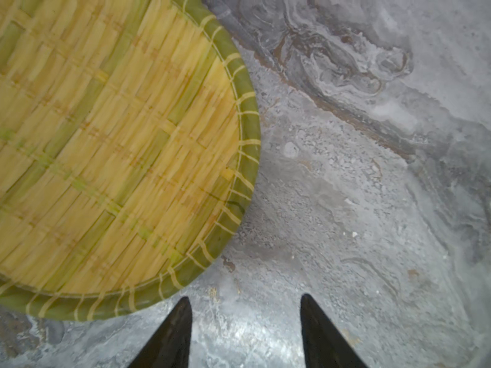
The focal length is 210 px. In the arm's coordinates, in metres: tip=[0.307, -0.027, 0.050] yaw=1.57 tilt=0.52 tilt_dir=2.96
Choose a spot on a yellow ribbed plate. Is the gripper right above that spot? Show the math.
Yellow ribbed plate: at (109, 121)
Spot straight below the gripper: (237, 275)
Offset right in the image ≈ -0.076 m
Offset up in the image ≈ 0.089 m
Image right, in the arm's axes = (cos(yaw), sin(yaw)) = (cos(1.57), sin(1.57)) = (0.001, 1.000)
Image up, in the arm's axes = (-sin(yaw), cos(yaw)) = (-1.000, 0.001)
Move = offset right · image right + offset up · image up = -0.076 · (0.001, 1.000) + 0.089 · (-1.000, 0.001) = (-0.089, -0.076) m
Target = tip + move = (0.307, -0.027) + (-0.089, -0.076) = (0.218, -0.103) m
Distance to move = √((-0.089)² + (-0.076)²) = 0.117 m
Lined up (within 0.02 m)? 0.117 ≥ 0.02, so no
